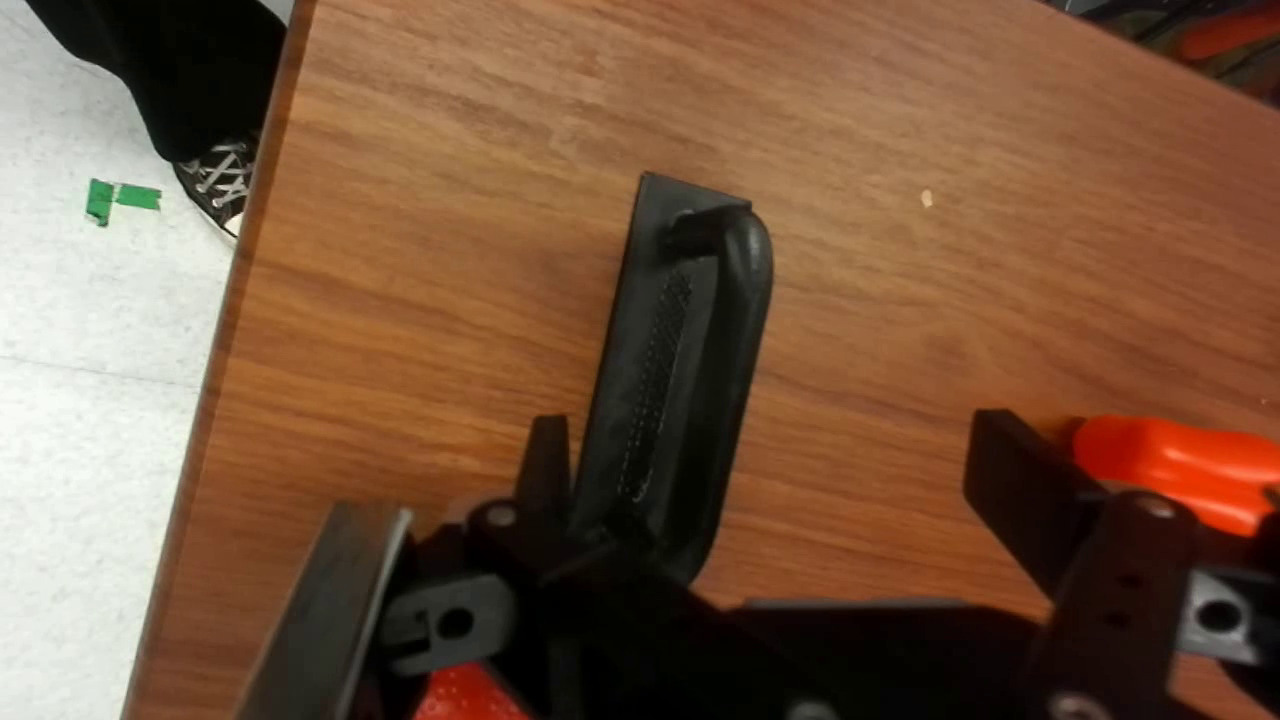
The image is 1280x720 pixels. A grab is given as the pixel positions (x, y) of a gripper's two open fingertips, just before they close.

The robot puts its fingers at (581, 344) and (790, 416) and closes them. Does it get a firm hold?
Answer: Yes

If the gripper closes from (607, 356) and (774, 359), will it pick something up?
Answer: Yes

